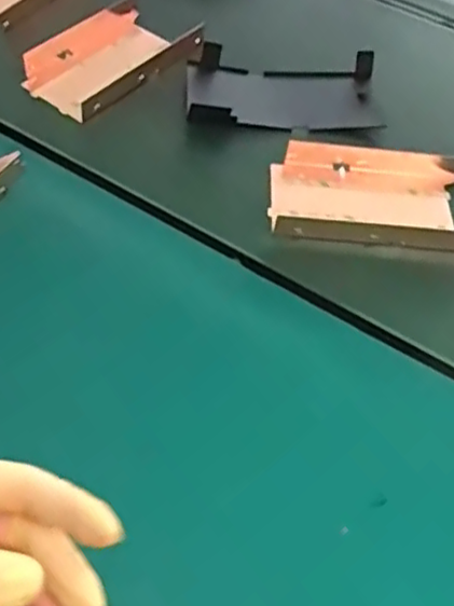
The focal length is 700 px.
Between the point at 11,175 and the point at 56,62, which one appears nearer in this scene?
the point at 11,175

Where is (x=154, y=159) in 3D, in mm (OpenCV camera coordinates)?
(-73, -145, 688)

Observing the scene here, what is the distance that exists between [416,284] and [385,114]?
17.6 cm

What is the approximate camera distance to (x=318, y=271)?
0.556 m

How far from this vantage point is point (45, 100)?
0.591 metres

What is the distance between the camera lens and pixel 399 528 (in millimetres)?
417

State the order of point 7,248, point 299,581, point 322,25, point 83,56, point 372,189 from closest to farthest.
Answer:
point 299,581
point 7,248
point 372,189
point 83,56
point 322,25

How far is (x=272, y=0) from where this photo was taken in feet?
2.955

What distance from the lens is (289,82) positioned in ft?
2.115

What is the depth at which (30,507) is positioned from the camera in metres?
0.275

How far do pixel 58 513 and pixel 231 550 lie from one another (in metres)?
0.183

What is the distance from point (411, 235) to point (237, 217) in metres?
0.165

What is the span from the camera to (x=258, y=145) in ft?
1.989

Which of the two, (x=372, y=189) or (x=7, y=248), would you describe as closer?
(x=7, y=248)

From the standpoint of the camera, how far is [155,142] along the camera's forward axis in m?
0.672

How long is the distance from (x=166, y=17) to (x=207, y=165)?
0.327 meters

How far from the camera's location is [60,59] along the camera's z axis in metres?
0.630

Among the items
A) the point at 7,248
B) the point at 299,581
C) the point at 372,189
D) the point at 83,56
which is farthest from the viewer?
the point at 83,56

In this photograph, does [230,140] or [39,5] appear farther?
[39,5]

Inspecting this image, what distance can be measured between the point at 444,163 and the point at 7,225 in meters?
0.360

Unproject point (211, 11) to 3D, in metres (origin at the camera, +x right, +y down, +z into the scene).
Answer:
(-0.019, -0.378, 0.874)

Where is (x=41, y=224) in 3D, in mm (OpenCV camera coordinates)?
(-141, -59, 520)

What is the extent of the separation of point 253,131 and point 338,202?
97mm
